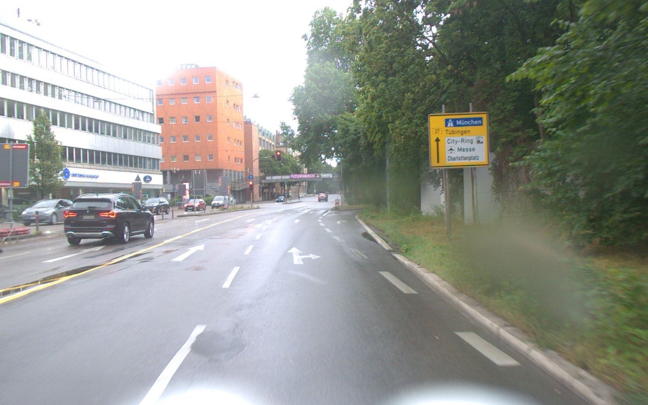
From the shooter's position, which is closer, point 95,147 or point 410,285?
point 410,285

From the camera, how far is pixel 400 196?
1634 inches

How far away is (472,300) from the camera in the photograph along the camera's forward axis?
8432 millimetres

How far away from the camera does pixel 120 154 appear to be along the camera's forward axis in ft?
247

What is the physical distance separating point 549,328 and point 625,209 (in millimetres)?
6006

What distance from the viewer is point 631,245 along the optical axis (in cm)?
1130

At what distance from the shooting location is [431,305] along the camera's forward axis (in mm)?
8546

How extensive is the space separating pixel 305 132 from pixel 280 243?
5975cm

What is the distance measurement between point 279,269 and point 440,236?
6.86 metres

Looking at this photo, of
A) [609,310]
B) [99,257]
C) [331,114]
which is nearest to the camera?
[609,310]

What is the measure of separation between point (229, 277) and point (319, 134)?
226ft

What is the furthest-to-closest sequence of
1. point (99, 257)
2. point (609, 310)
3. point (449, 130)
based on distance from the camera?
point (449, 130) → point (99, 257) → point (609, 310)

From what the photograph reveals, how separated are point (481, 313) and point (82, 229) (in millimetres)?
14042

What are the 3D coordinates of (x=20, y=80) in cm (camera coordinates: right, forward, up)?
(-3203, 6009, 1226)

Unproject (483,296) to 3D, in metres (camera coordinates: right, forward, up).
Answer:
(2.29, 8.05, -1.28)

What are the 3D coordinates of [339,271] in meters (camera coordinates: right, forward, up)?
(0.33, 12.51, -1.46)

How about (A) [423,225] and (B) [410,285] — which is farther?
(A) [423,225]

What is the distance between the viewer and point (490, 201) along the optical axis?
73.5 ft

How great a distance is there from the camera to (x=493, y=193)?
874 inches

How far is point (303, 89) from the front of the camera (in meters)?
78.6

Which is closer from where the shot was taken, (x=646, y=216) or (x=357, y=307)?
(x=357, y=307)

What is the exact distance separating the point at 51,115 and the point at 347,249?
51.1 meters

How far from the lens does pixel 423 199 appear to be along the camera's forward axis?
3339 cm
